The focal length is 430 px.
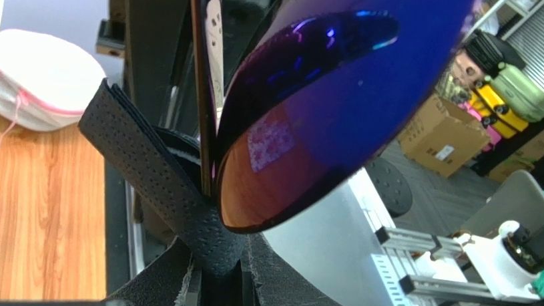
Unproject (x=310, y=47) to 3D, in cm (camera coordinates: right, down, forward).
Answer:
(0.6, -1.7, 7.3)

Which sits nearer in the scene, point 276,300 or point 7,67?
point 276,300

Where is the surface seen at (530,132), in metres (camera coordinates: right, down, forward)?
(2.194, -0.170, 3.958)

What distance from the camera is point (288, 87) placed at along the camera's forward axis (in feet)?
0.250

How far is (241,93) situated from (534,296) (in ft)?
3.595

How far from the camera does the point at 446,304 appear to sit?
86.9cm

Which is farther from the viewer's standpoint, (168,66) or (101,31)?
(101,31)

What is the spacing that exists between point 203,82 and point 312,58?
0.033 m

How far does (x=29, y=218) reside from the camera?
484mm

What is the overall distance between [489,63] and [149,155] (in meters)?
4.370

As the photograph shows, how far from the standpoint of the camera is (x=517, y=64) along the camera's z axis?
4.041m

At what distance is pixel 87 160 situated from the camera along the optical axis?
1.958ft

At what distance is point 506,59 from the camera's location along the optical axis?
13.092 ft

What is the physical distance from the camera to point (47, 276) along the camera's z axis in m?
0.450

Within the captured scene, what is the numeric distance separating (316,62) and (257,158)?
0.021 meters

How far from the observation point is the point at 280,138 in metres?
0.077

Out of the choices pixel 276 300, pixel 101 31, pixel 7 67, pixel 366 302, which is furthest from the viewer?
pixel 366 302

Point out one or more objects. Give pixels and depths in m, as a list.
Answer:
- paper napkin (161, 163): 0.100 m
- purple spoon (354, 65): 0.066 m
